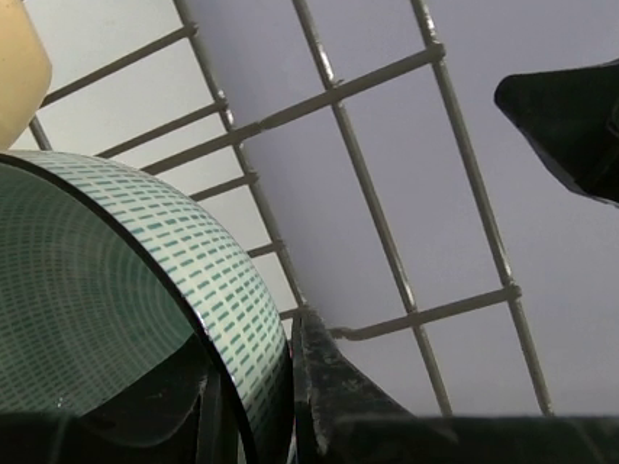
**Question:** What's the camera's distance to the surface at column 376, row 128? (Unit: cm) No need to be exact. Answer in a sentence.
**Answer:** The surface at column 376, row 128 is at a depth of 75 centimetres.

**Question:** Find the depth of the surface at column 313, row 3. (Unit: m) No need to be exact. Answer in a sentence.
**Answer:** Relative to the camera, the surface at column 313, row 3 sits at a depth of 0.73 metres.

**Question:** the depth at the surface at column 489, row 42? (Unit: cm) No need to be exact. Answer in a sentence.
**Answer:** The surface at column 489, row 42 lies at roughly 70 centimetres from the camera.

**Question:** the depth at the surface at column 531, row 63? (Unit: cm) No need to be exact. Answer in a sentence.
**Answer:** Measured from the camera, the surface at column 531, row 63 is 70 centimetres away.

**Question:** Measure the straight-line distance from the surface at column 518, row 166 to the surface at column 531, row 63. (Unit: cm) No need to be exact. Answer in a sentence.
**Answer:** The estimated distance from the surface at column 531, row 63 to the surface at column 518, row 166 is 12 centimetres.

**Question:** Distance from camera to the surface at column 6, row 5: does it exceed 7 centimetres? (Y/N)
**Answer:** Y.

